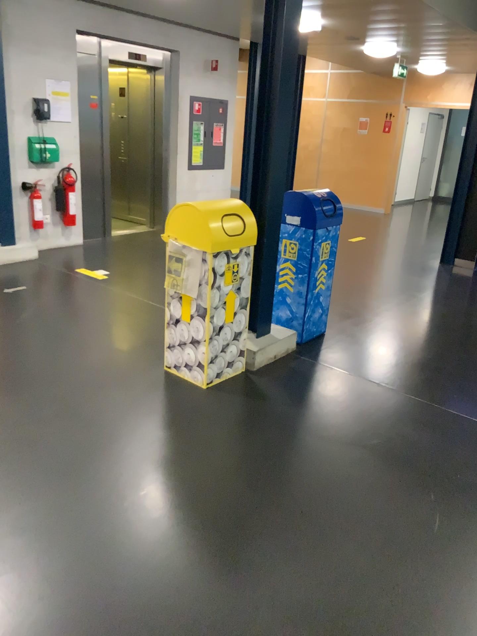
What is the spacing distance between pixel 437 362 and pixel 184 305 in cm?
184

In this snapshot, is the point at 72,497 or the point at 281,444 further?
the point at 281,444

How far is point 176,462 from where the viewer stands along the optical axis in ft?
8.00

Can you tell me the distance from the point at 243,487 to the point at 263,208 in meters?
1.77

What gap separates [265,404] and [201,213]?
1.12 meters

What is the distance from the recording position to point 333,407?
9.85 ft

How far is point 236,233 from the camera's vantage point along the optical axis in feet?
9.66

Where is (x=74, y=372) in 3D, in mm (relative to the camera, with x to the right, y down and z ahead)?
(-976, 369, 3191)

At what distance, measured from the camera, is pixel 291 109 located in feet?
10.3

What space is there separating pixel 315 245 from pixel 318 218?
0.19m

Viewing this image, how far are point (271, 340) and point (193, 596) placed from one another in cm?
213

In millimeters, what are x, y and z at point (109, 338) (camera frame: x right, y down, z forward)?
(-897, 188, 3727)

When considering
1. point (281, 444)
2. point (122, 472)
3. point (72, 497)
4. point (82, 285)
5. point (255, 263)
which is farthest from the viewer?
point (82, 285)

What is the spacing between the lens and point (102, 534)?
6.49ft

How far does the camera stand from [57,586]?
1746 millimetres

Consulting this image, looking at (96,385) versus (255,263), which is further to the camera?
(255,263)

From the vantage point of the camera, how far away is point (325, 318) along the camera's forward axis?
4133 millimetres

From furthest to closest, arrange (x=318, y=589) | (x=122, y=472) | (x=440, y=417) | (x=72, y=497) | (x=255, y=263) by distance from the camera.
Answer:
(x=255, y=263)
(x=440, y=417)
(x=122, y=472)
(x=72, y=497)
(x=318, y=589)

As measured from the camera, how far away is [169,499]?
86.3 inches

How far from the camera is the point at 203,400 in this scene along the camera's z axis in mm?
3006

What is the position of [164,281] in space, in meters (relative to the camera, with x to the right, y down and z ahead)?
(-0.44, -0.18, 3.19)

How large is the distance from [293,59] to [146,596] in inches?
109

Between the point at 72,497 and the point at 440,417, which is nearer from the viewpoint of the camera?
the point at 72,497
